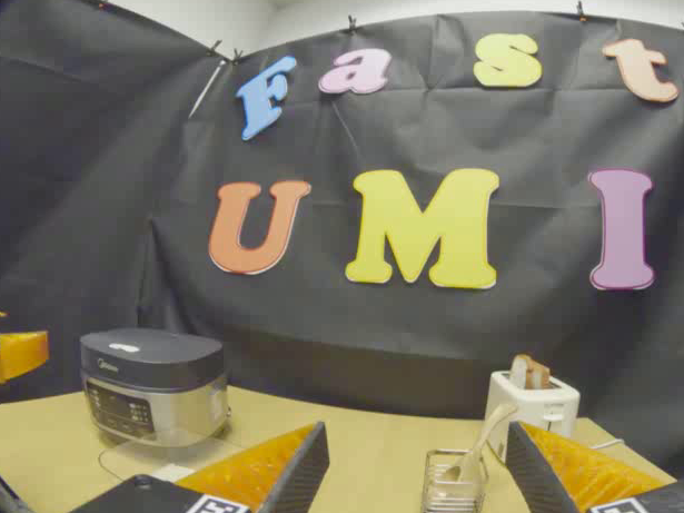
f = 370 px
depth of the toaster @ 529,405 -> The toaster @ 529,405 sits 45.0 centimetres from the camera.
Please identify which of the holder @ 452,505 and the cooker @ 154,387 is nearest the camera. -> Measured from the camera, the closer of the holder @ 452,505 and the cooker @ 154,387 is the holder.
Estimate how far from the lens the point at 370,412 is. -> From the look of it, the point at 370,412 is 79.1 centimetres from the camera.
